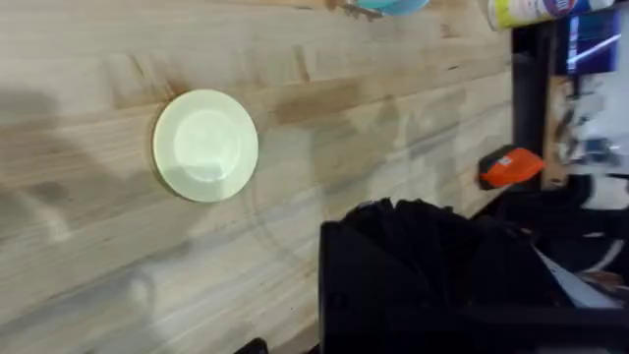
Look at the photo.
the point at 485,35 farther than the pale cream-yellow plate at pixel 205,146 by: 45 centimeters.
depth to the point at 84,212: 30 centimeters.
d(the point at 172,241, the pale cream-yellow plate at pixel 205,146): 10 centimeters.
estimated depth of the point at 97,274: 31 centimeters.
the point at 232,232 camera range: 40 centimeters.
